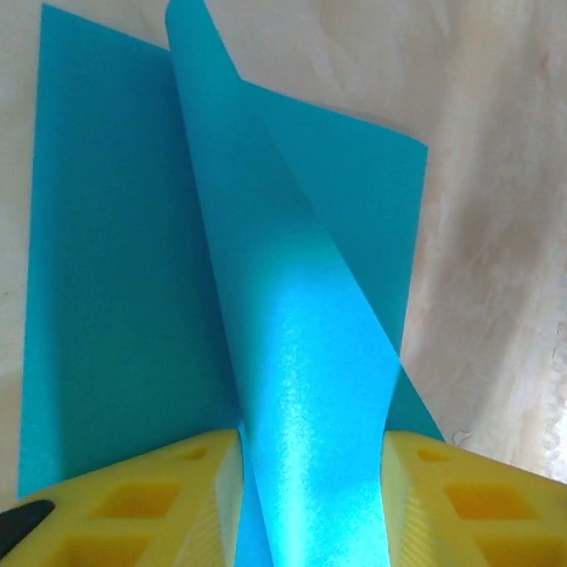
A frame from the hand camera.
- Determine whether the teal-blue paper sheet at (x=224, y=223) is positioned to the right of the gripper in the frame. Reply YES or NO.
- NO
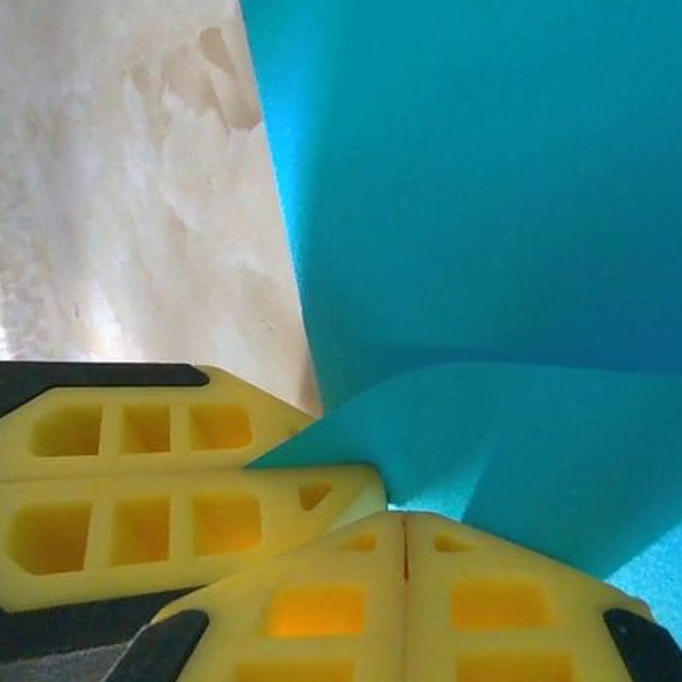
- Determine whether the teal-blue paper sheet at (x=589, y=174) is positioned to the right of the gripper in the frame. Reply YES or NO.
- YES
